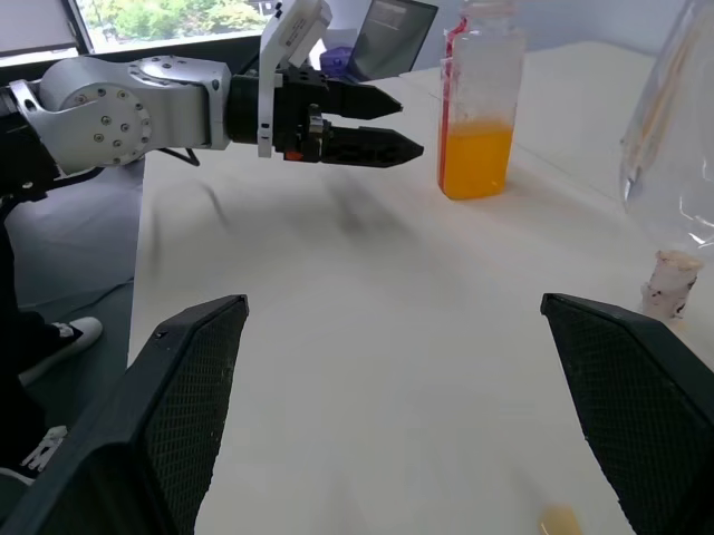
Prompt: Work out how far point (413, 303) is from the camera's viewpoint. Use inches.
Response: approximately 11.3 inches

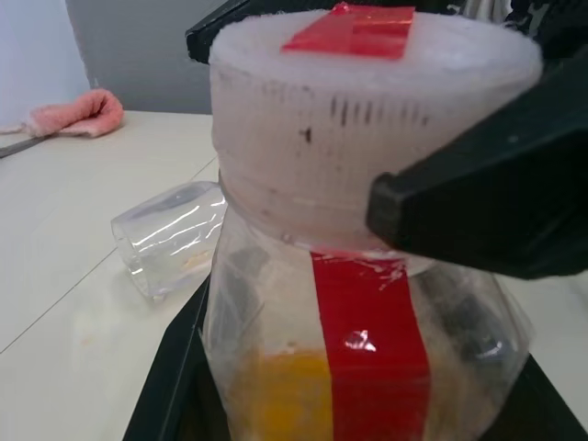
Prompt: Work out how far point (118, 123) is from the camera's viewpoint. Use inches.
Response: approximately 23.2 inches

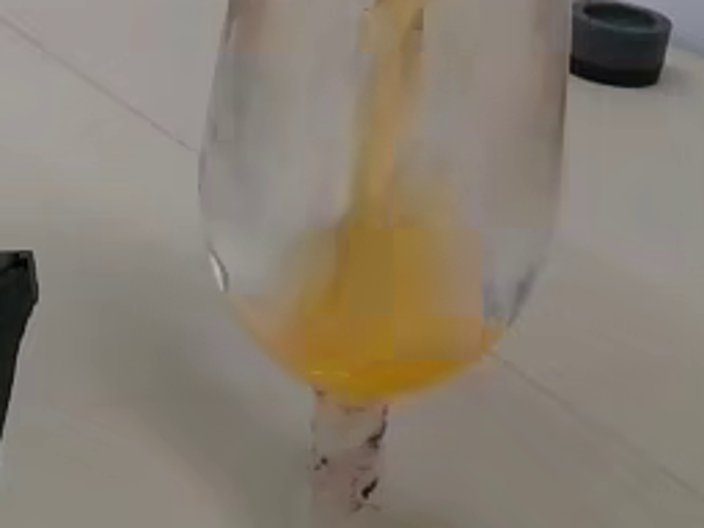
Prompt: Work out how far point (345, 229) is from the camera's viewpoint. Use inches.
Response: approximately 7.3 inches

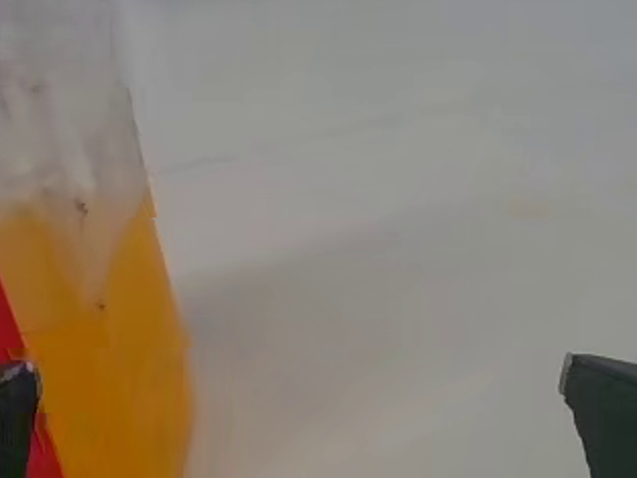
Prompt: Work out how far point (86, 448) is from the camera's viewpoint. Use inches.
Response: approximately 5.7 inches

